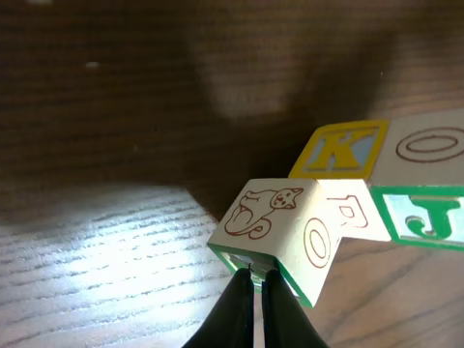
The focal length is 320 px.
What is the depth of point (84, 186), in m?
0.099
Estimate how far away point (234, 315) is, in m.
0.065
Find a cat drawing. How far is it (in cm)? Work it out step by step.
Location: (259, 203)
Endpoints: (233, 235), (282, 188)
Span in pixels = sqrt((282 - 233)**2 + (235 - 188)**2) = 68 px
True span ~ 2.1 cm
Depth = focal length * true span / span in pixels = 320 * 2.1 / 68 = 9.9 cm
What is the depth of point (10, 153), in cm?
8.7
